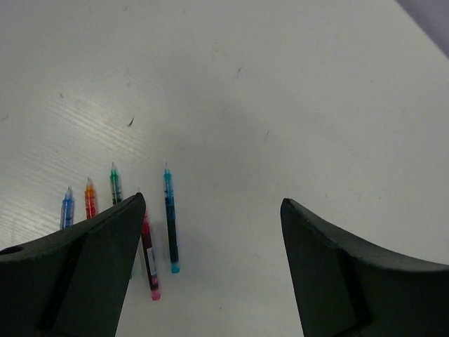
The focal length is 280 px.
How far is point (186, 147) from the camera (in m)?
0.316
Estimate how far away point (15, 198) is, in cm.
25.5
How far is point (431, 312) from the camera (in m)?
0.047
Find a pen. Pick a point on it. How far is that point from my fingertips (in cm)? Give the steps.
Where the fingertips would meet: pixel (212, 203), depth ~ 14.9 cm
Pen: pixel (167, 175), depth ~ 30.7 cm
Forward = object depth - fingertip depth = 30.7 - 14.9 = 15.8 cm
Right of the fingertips ~ -5.7 cm
Down from the fingertips ~ -1.1 cm
Total distance = sqrt(forward**2 + right**2 + down**2) = sqrt(15.8**2 + (-5.7)**2 + (-1.1)**2) = 16.8 cm
